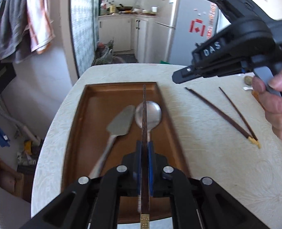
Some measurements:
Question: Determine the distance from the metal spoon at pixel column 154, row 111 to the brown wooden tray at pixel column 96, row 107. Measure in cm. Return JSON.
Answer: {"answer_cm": 12.3}

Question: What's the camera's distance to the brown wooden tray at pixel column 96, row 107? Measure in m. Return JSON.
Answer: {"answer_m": 0.261}

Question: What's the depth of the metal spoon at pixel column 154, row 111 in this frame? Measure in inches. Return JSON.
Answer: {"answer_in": 9.4}

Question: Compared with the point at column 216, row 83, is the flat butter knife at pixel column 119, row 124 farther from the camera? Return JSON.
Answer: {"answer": false}

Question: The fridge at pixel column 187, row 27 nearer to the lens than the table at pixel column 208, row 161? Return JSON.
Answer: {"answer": false}

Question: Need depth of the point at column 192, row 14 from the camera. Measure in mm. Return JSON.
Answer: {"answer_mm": 649}

